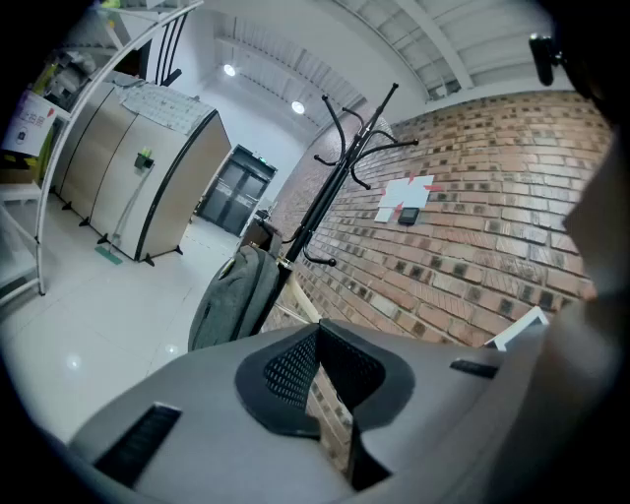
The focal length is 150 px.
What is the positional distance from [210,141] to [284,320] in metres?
1.871

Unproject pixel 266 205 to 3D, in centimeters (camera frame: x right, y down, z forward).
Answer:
(-150.6, -139.7, 424.2)

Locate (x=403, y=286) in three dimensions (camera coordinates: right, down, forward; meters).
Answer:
(0.309, 0.127, 0.478)

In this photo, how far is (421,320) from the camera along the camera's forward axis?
37.6 centimetres

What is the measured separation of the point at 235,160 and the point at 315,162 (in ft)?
10.444

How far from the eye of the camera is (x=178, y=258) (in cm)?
151.5

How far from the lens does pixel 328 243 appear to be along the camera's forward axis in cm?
99.9

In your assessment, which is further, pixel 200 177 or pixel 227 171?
pixel 227 171

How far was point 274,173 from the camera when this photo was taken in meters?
4.464

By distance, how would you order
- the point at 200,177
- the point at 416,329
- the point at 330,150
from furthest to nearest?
the point at 330,150
the point at 200,177
the point at 416,329

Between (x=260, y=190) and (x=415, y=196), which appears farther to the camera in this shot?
(x=260, y=190)

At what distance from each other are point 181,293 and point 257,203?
12.692ft

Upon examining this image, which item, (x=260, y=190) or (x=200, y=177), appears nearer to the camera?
(x=200, y=177)

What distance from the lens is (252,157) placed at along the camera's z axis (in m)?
4.135

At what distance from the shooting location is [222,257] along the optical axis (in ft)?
8.024

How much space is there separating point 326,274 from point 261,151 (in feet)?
16.895

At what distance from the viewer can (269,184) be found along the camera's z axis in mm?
4451

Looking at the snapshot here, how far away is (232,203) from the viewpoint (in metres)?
4.137

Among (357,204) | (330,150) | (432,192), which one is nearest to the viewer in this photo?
(432,192)

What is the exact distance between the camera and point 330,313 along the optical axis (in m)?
0.696

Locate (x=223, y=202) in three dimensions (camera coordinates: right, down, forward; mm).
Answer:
(-2854, -1525, 4043)

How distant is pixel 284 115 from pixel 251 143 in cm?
169.8

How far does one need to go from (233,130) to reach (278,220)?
4.007 metres
